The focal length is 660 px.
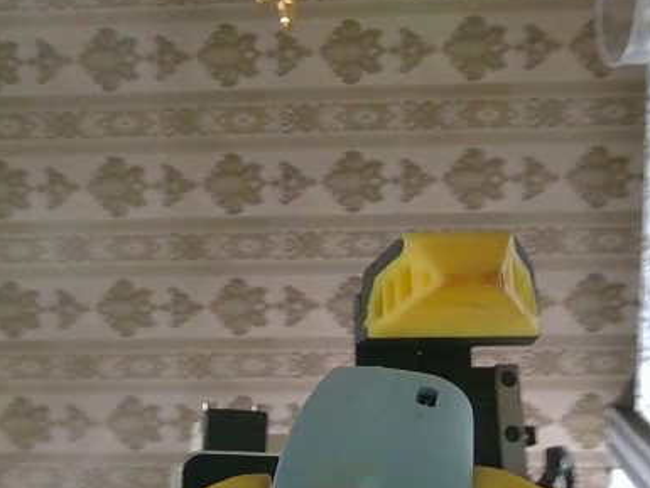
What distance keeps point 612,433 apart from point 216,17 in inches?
25.34

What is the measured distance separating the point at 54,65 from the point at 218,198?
9.28 inches

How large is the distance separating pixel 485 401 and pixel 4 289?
2.313 ft

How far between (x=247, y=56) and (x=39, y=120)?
249 mm

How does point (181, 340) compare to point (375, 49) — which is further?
point (181, 340)

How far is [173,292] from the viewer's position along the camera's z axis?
30.50 inches

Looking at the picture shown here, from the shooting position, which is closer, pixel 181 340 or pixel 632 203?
pixel 632 203

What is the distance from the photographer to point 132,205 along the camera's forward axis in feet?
2.51

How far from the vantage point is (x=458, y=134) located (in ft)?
2.39

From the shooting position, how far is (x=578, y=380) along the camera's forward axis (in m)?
0.74

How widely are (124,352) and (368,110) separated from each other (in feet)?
1.32

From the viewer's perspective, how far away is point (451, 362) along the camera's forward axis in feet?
0.78

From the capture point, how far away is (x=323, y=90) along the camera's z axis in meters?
0.73

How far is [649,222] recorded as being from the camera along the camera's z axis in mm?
628

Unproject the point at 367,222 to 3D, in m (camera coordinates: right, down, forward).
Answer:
(0.048, -0.025, 0.747)

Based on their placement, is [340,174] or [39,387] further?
[39,387]

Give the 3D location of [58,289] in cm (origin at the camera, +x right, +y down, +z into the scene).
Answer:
(-31.3, 5.4, 78.5)

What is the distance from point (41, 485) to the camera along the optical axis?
81.8 centimetres

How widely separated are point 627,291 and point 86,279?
2.042 ft

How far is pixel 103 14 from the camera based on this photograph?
29.23 inches

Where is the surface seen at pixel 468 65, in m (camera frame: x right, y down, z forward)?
(0.157, -0.195, 0.718)
